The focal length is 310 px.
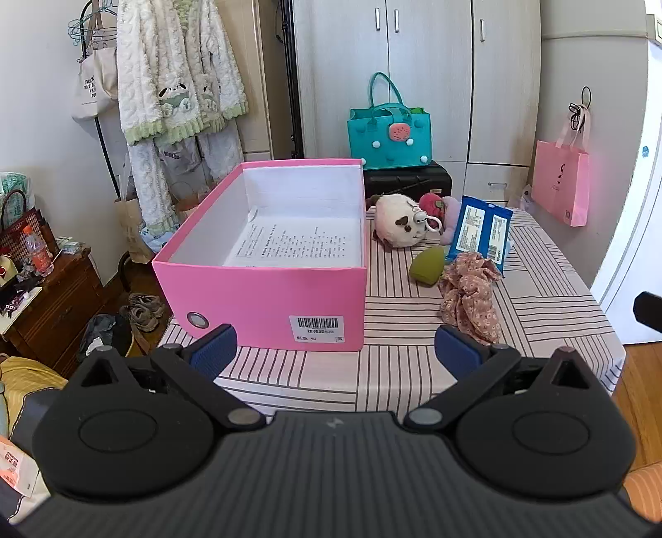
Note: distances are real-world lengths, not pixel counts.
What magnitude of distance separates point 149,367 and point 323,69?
115.6 centimetres

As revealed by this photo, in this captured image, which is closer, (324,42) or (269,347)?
(269,347)

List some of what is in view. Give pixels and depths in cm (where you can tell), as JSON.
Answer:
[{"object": "teal bag", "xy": [389, 133], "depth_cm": 93.9}, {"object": "red plush strawberry", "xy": [430, 204]}, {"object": "blue wipes pack", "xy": [480, 230], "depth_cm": 38.5}, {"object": "pink open box", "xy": [265, 290], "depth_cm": 24.8}, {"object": "black suitcase", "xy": [408, 180], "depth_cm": 100.8}, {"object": "striped tablecloth", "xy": [538, 306], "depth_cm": 32.1}]

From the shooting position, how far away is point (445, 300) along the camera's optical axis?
0.313 meters

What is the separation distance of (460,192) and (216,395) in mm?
1358

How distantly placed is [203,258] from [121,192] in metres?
1.202

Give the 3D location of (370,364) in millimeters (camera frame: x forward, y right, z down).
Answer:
(280, 36, 103)

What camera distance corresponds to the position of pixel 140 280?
1377mm

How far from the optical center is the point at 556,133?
91.2cm

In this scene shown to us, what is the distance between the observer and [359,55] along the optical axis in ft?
3.116

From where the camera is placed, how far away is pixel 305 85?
1.019 meters

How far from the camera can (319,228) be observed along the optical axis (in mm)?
482

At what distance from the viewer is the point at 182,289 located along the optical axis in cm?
25.9

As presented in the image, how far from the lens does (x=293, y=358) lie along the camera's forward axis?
28.9cm

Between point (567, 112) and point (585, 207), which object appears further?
point (567, 112)

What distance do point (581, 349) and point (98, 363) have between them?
0.408 metres

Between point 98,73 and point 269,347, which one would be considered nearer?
point 269,347

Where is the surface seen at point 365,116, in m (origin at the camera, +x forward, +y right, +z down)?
(1.016, 0.117, -0.494)
